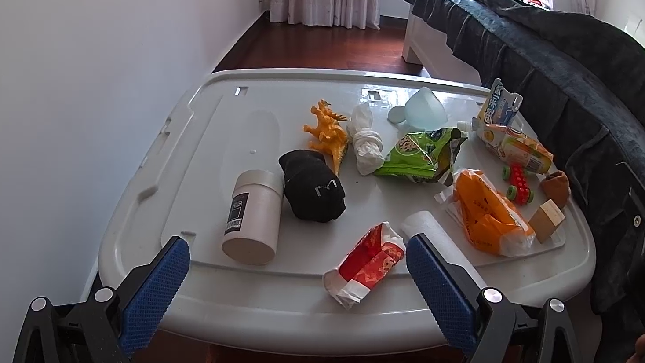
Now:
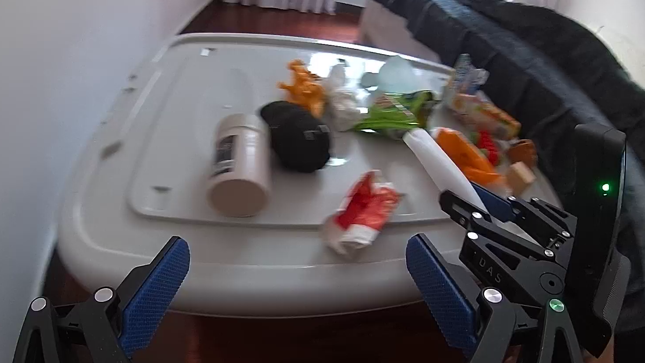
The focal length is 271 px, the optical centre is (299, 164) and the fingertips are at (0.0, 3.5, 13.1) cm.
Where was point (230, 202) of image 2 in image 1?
[240, 255]
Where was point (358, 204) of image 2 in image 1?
[365, 257]
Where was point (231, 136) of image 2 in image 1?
[244, 194]
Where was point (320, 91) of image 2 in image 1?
[342, 135]
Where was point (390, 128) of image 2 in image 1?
[408, 174]
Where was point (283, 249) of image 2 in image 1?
[288, 295]
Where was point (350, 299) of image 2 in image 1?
[342, 345]
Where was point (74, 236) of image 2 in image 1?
[114, 274]
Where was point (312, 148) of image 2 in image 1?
[321, 204]
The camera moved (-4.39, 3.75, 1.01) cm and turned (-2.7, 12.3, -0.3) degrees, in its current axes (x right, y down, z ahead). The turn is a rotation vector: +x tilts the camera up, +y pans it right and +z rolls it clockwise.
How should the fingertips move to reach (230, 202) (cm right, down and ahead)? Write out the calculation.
Same point in image 1: (240, 255)
Lens distortion: small
Without the rotation = (240, 255) rotated by (2.7, -12.3, 0.3) degrees = (176, 247)
Shift in x = 176 - 230 = -54 px
Pixels from centre = 176 - 299 = -123 px
Depth = (focal length · move right - pixels from centre · move ahead) / shift = (271 · (-4.39) - (-123) · 1.01) / (-54) = (-1189.69 - (-124.23)) / (-54) = -1065.46 / (-54) = 19.7 cm
Right of the camera ≈ -5.2 cm
Down from the camera ≈ 2.8 cm
From the fingertips = (right, down, depth) - fingertips = (-5.2, 2.8, 19.7) - (0.0, 3.5, 13.1) = (-5.2, -0.7, 6.6) cm
Between the fingers? no
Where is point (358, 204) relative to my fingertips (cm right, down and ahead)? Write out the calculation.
Same point in image 1: (365, 257)
Lens distortion: small
Without the rotation = (365, 257) rotated by (2.7, -12.3, 0.3) degrees = (305, 241)
Shift in x = 305 - 358 = -53 px
Pixels from centre = 305 - 299 = 6 px
Depth = (focal length · move right - pixels from centre · move ahead) / shift = (271 · (-4.39) - 6 · 1.01) / (-53) = (-1189.69 - 6.06) / (-53) = -1195.75 / (-53) = 22.6 cm
Right of the camera ≈ 5.1 cm
Down from the camera ≈ 3.4 cm
From the fingertips = (right, down, depth) - fingertips = (5.1, 3.4, 22.6) - (0.0, 3.5, 13.1) = (5.1, -0.1, 9.5) cm
Between the fingers? no
